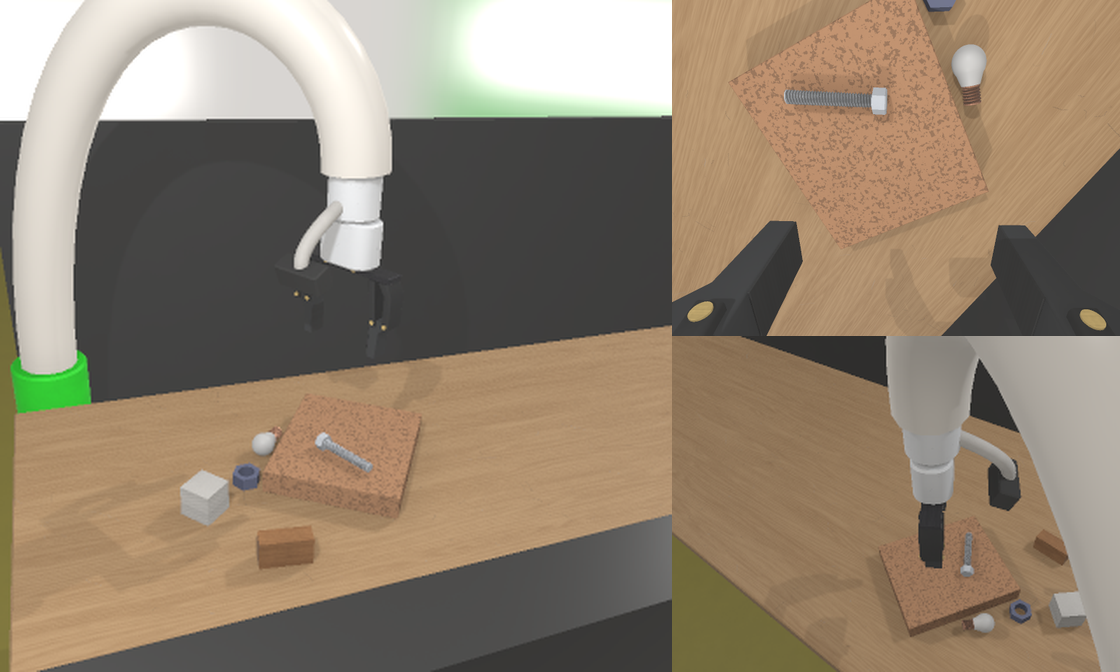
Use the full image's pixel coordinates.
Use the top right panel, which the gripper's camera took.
- Hey, which is nearer the camera, the point at 956,259 or the bulb at 970,71?
- It looks like the bulb at 970,71 is nearer.
- depth of the box at 857,145
Report lengths in centimetres.
- Around 19.4 cm.
- Estimate how far from the lens the bolt at 840,99 is. Report lengths in centimetres.
- It's 17.0 cm away.
- Does the point at 1019,21 sit beyond the 7.4 cm mark from the camera?
- Yep.
- How far away does the point at 913,74 sit from the point where this was shot? Report lengths in centimetres.
- Roughly 17.4 cm.
- Quick one: the point at 804,289 or the point at 881,144, which is farther out from the camera?
- Looks like the point at 804,289.
- Depth estimate for the point at 976,12, please. Report lengths in centimetres.
- Somewhere near 18.3 cm.
- How far is the point at 913,74 located from the bolt at 840,99? Report lengths in centimetres.
- Best guess: 5.3 cm.
